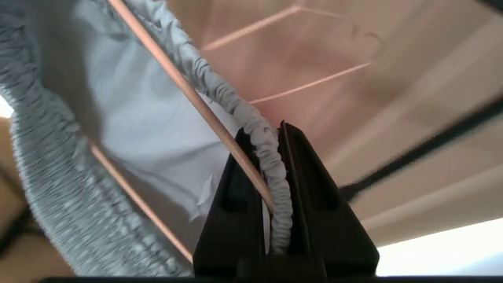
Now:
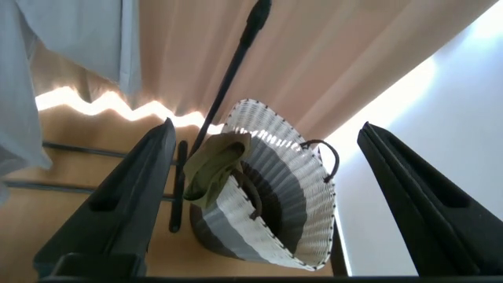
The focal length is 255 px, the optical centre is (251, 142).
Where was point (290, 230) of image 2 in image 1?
out of view
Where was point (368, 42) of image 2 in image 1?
[457, 175]
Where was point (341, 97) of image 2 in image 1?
[413, 214]
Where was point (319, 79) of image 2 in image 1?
[391, 194]
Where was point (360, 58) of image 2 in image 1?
[444, 187]
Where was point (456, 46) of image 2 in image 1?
out of view
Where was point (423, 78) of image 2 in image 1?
out of view
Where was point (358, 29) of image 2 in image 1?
[448, 162]
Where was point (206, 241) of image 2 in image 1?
out of view
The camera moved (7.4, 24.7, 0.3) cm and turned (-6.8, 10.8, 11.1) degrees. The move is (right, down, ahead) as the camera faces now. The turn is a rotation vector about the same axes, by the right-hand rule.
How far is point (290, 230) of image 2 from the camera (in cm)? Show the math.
In image 1: out of view, so can't triangulate
Depth by eye ≈ 87.0 cm
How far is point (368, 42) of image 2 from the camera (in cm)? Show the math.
In image 1: (457, 175)
Lens distortion: small
With the camera's turn undone = (457, 175) rotated by (6.8, -10.8, -11.1) degrees = (387, 111)
Parallax in y = 111 - 42 = 69 px
Pixels from centre = 111 - 142 = -31 px
Depth = (focal length · move down - pixels from centre · move ahead) / parallax = (255 · 24.7 - (-31) · 0.3) / 69 = (6298.5 - (-9.3)) / 69 = 6307.8 / 69 = 91.4 cm
